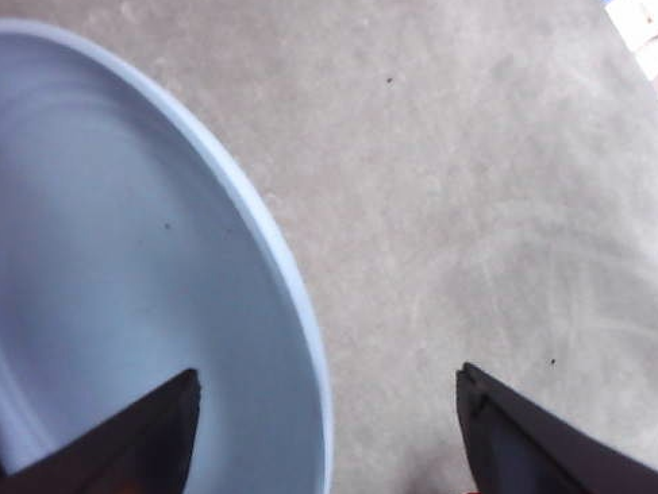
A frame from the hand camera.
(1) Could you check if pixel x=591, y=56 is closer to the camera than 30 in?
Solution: Yes
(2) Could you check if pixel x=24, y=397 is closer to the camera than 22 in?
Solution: Yes
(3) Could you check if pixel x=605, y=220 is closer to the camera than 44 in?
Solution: Yes
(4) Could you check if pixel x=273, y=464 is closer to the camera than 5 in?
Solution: No
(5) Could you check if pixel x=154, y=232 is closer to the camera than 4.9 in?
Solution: No
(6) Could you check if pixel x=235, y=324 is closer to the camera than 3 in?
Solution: No
